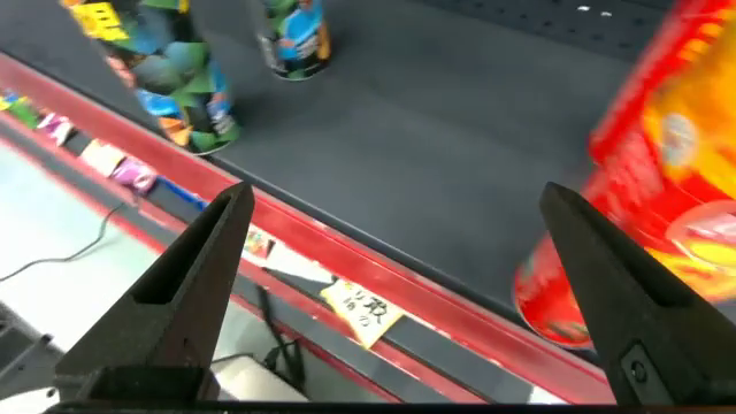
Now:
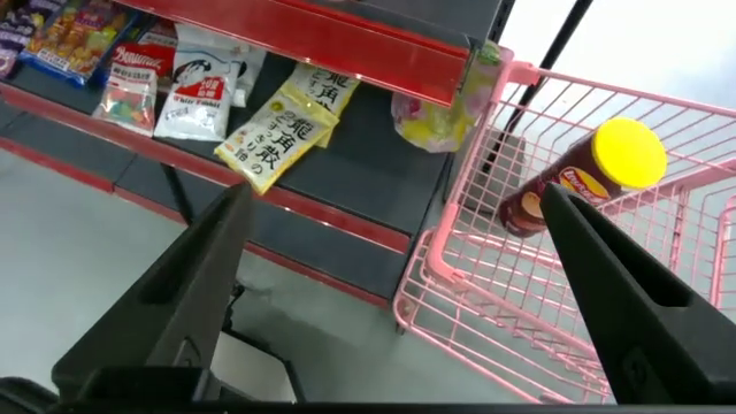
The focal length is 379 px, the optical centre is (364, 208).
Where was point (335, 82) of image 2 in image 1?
hidden
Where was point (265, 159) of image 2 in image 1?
[372, 311]
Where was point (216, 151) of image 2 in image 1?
[323, 293]
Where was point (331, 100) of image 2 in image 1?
hidden
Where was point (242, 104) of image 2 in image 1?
hidden
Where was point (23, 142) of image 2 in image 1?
[130, 220]
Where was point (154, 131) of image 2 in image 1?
[265, 263]
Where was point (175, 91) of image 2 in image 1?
hidden
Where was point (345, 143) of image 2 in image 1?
hidden
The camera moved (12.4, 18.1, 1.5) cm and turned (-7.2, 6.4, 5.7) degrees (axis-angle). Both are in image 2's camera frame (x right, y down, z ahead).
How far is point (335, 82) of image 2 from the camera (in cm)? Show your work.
Same point in image 1: hidden, so can't triangulate
Depth ≈ 71.6 cm
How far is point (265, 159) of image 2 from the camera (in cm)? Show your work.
Same point in image 1: (372, 311)
Lens distortion: small
With the camera's turn undone = (372, 311) rotated by (7.2, -6.4, -5.7) degrees = (338, 262)
Disparity in y = 262 - 159 = 103 px
Pixels from centre = 262 - 208 = 54 px
Depth = (focal length * move down - pixels from centre * move ahead) / disparity = (379 * 18.1 - 54 * 1.5) / 103 = (6859.9 - 81) / 103 = 6778.9 / 103 = 65.8 cm
